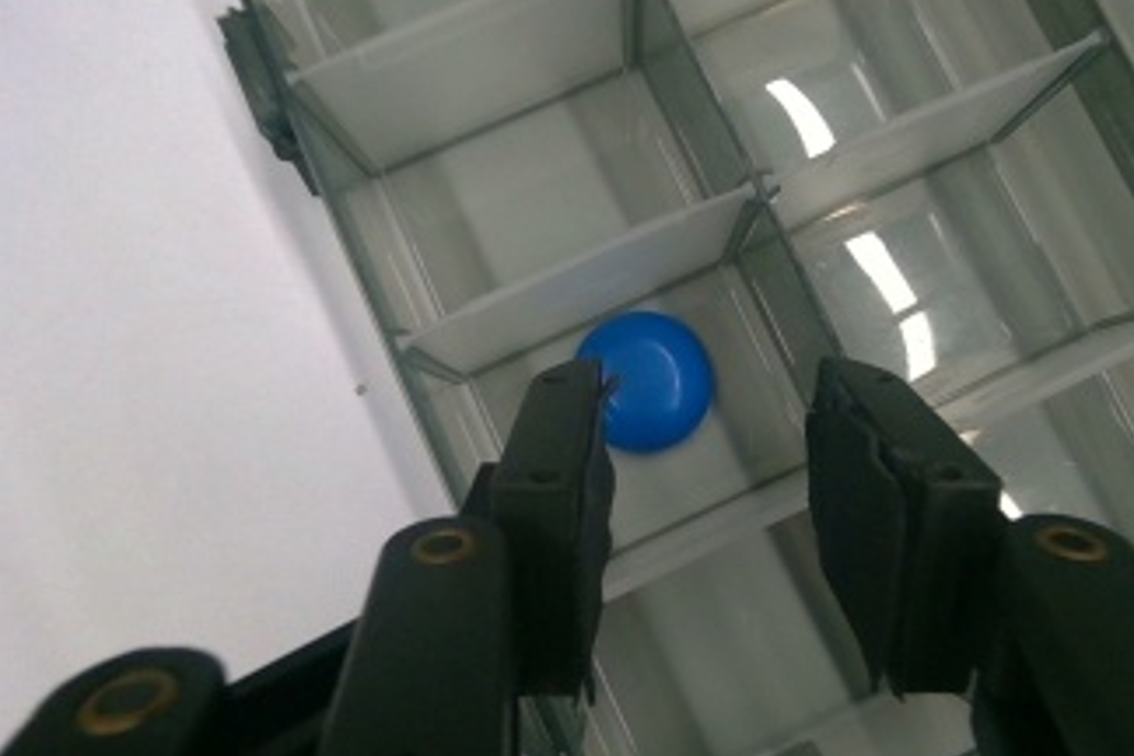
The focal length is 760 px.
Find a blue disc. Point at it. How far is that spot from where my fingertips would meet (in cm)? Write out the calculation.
Where the fingertips would meet: pixel (703, 415), depth ≈ 11.2 cm
Blue disc: pixel (645, 348), depth ≈ 14.7 cm
Ahead = object depth − fingertip depth = 14.7 − 11.2 = 3.5 cm
Right of the fingertips ≈ -0.8 cm
Down from the fingertips ≈ -1.1 cm
Total distance = √(ahead² + right² + down²) = √(3.5² + (-0.8)² + (-1.1)²) = 3.8 cm
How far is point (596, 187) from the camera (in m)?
0.165
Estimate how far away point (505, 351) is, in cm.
15.2
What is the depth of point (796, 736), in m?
0.153
